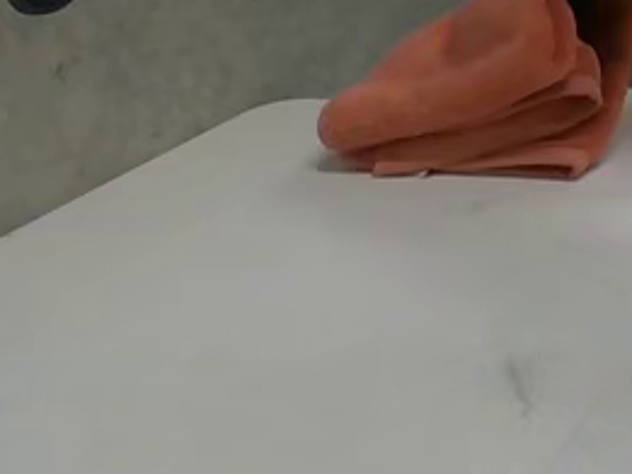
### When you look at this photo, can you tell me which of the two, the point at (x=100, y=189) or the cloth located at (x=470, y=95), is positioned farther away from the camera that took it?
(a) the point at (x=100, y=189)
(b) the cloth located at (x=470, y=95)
(a) the point at (x=100, y=189)

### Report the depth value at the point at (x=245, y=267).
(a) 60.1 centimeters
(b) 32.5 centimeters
(a) 60.1 centimeters

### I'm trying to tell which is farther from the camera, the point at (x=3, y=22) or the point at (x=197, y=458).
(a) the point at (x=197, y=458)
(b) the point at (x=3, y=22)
(b) the point at (x=3, y=22)

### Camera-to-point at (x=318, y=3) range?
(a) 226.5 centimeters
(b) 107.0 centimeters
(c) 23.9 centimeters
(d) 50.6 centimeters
(b) 107.0 centimeters

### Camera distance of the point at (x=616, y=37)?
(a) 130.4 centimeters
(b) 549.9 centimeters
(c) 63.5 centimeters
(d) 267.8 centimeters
(c) 63.5 centimeters

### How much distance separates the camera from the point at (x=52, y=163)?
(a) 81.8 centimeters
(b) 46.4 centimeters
(a) 81.8 centimeters

